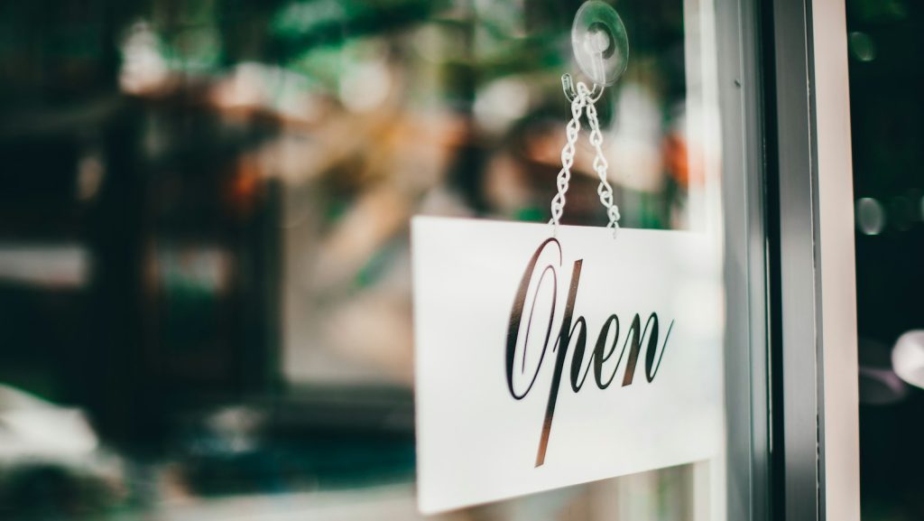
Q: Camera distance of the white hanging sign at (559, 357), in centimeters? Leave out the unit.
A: 52.7
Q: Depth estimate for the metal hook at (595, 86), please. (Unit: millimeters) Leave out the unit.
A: 557
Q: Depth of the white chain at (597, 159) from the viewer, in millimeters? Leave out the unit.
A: 557
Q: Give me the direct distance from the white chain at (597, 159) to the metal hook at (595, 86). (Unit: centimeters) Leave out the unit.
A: 5.5
